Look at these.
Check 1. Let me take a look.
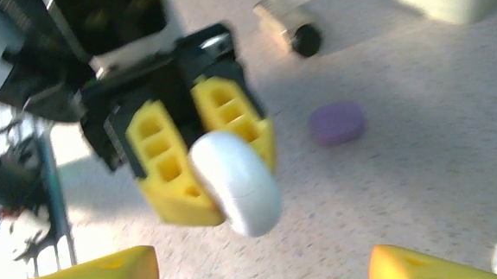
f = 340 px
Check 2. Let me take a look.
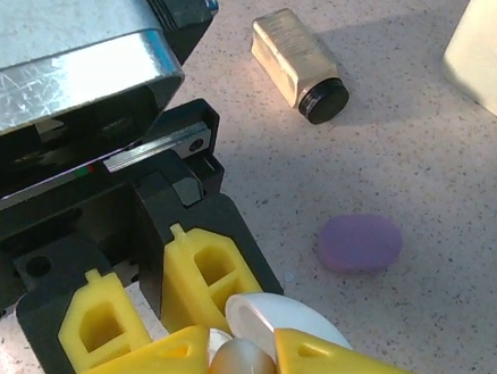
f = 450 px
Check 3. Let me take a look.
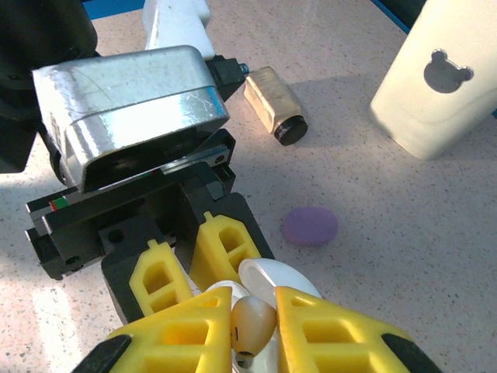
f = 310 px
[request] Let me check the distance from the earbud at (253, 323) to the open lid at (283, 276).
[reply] 29 mm
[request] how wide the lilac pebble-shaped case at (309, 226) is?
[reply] 43 mm
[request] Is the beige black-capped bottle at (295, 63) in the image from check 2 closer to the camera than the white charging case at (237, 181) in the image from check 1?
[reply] Nope
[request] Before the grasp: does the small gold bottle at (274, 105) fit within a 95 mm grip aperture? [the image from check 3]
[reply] Yep
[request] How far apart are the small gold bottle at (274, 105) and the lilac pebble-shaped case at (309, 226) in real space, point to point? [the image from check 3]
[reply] 158 mm
